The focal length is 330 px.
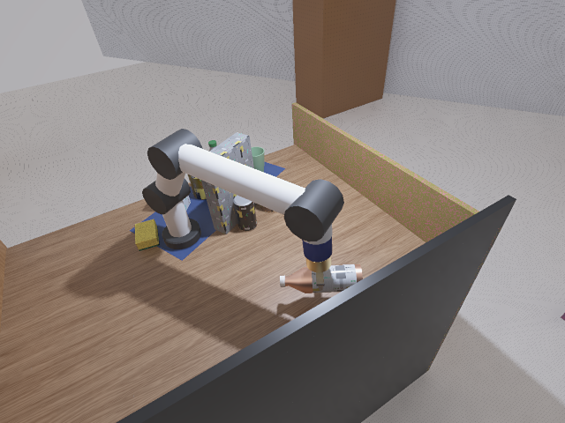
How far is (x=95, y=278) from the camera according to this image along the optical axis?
1.036 m

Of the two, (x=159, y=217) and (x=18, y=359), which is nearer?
(x=18, y=359)

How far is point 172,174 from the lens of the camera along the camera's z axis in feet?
2.767

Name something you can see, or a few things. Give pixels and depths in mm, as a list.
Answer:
- bottle (331, 277): 838 mm
- sponge (146, 234): 1115 mm
- can (245, 213): 1096 mm

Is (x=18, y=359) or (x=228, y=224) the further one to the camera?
(x=228, y=224)

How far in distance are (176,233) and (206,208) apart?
199mm

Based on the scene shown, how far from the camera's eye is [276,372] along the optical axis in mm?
608

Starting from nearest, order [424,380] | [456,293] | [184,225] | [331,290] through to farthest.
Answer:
[331,290]
[456,293]
[184,225]
[424,380]

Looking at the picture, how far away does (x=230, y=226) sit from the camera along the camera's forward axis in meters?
1.151

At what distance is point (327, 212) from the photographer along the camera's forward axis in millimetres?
686

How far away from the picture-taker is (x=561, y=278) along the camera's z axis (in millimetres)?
1658

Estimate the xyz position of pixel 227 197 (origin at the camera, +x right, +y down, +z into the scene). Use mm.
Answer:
(-180, -45, 1082)

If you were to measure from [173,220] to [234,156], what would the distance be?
0.280 meters

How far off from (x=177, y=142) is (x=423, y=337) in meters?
0.914

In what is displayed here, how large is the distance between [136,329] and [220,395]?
45.5 centimetres

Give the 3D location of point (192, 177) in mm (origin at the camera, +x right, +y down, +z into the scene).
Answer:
(-331, -126, 1229)

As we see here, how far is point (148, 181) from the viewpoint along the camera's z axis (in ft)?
8.316

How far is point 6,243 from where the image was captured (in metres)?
2.101
